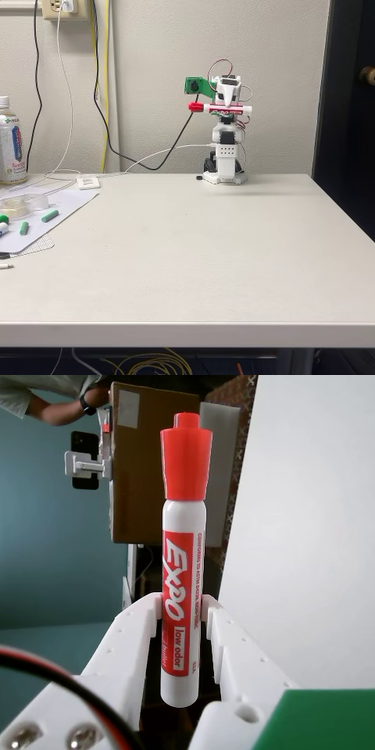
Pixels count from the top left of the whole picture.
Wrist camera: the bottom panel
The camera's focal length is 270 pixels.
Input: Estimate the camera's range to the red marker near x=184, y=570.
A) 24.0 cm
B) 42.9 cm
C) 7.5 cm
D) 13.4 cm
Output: D) 13.4 cm
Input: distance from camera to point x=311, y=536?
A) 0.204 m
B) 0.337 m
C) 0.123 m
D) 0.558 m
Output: B) 0.337 m
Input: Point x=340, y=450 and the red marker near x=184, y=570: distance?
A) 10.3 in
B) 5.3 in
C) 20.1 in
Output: A) 10.3 in
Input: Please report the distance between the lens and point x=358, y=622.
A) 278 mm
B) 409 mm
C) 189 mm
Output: A) 278 mm
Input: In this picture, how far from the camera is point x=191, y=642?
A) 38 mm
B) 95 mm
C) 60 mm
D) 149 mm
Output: D) 149 mm
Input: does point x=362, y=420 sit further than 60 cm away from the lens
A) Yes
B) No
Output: B) No
